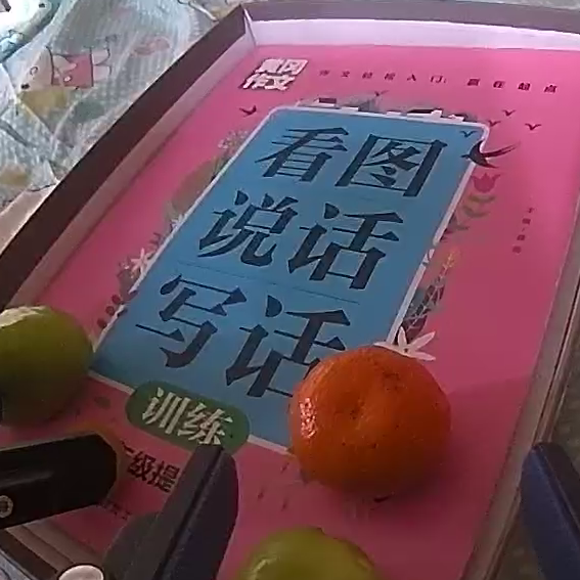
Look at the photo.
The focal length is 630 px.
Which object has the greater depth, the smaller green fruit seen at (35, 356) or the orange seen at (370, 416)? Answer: the smaller green fruit
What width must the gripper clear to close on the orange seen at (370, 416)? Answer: approximately 0.042 m
